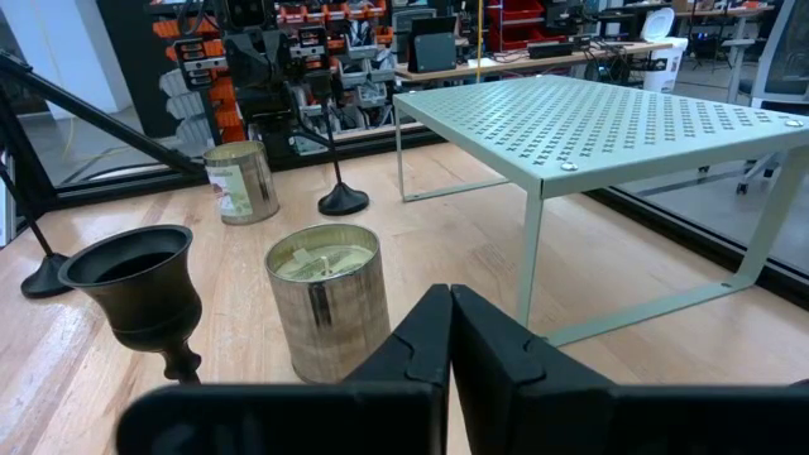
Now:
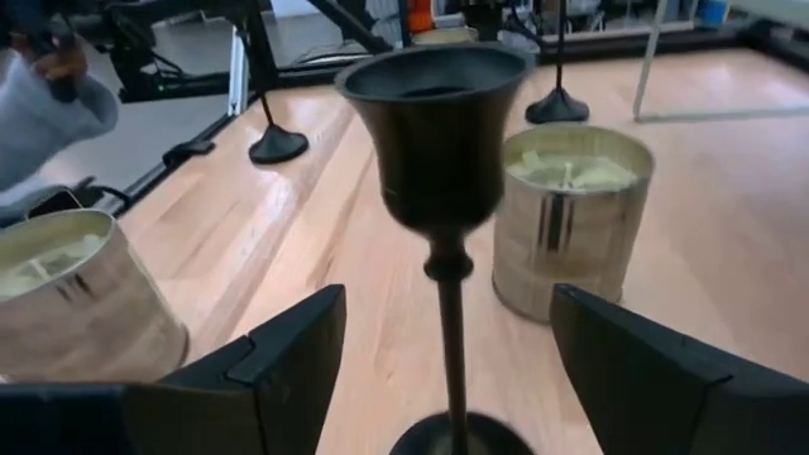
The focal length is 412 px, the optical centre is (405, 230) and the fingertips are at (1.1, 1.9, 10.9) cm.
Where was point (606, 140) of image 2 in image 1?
[348, 233]
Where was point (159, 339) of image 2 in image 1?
out of view
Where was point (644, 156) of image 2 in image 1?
[373, 239]
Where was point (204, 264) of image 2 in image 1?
out of view
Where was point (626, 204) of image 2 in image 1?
[367, 277]
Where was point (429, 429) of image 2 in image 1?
out of view
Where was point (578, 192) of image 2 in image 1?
[332, 278]
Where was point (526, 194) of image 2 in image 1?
[295, 287]
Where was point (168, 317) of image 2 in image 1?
out of view
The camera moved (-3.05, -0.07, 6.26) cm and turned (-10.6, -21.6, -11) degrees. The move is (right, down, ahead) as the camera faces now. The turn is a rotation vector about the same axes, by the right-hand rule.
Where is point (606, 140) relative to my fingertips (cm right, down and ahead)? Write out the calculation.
Same point in image 1: (348, 233)
Lens distortion: small
Corrected for the turn = (348, 233) rotated by (10.6, 21.6, 11) degrees = (514, 159)
Shift in x = 514 - 606 = -92 px
Pixels from centre = 514 - 405 = 109 px
Depth = (focal length * move right - pixels from centre * move ahead) / shift = (412 * (-3.05) - 109 * 6.26) / (-92) = (-1256.6 - 682.34) / (-92) = -1938.94 / (-92) = 21.1 cm
Right of the camera = (x - centre x) * depth / focal length = (606 - 405) * 21.1 / 412 = 10.3 cm
Down from the camera = (y - centre y) * depth / focal length = (140 - 230) * 21.1 / 412 = -4.6 cm
Offset = (right, down, depth) - fingertips = (10.3, -4.6, 21.1) - (1.1, 1.9, 10.9) = (9.2, -6.5, 10.2) cm
Is that point where the fingertips would close? no
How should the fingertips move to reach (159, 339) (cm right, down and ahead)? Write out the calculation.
Same point in image 1: out of view, so can't triangulate
Depth by eye ~ 23.5 cm
Right of the camera ~ -14.2 cm
Down from the camera ~ 6.3 cm
Offset = (right, down, depth) - fingertips = (-14.2, 6.3, 23.5) - (1.1, 1.9, 10.9) = (-15.3, 4.4, 12.6) cm
Is that point where the fingertips would close? no
